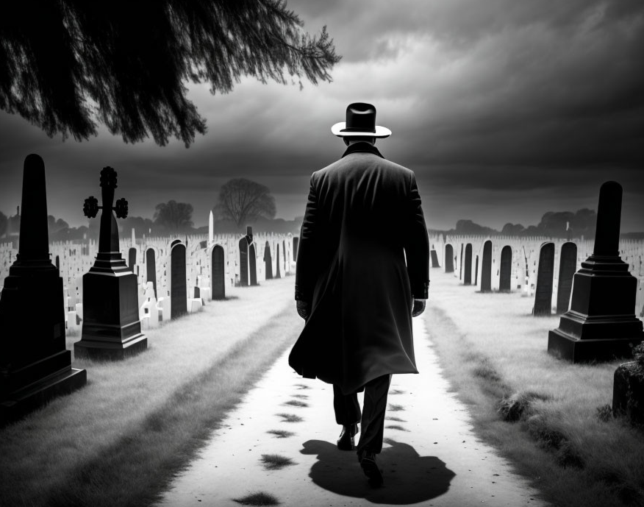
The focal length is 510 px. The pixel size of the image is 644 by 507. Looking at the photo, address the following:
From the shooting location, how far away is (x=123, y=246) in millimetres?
21411

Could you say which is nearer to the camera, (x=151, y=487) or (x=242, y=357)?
(x=151, y=487)

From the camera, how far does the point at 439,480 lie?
2982mm

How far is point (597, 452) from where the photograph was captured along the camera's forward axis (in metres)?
3.09

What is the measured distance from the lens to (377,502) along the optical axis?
2685mm

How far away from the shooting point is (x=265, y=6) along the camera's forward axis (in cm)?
403

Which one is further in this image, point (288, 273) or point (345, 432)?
point (288, 273)

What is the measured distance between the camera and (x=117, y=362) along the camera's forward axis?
5656mm

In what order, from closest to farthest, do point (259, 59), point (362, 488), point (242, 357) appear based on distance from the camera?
point (362, 488), point (259, 59), point (242, 357)

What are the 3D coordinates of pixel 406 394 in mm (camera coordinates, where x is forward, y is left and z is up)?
(4789, -789, -1324)

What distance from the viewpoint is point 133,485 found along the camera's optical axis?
2839mm

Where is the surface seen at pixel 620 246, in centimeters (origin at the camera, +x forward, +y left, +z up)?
(1935, -1130, 25)

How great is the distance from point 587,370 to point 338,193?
3663 mm

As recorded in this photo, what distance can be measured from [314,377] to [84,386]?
2.82 meters

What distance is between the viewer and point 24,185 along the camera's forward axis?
437 cm

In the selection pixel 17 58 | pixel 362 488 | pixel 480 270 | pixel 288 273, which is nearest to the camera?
pixel 362 488

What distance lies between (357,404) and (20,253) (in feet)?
10.3

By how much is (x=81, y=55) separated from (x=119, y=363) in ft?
11.0

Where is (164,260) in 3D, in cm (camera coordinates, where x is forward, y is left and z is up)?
(1309, 404, -17)

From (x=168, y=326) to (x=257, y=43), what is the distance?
16.3ft

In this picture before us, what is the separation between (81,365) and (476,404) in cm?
410

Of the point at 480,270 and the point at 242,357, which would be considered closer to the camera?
the point at 242,357

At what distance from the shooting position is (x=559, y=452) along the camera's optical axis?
3277mm
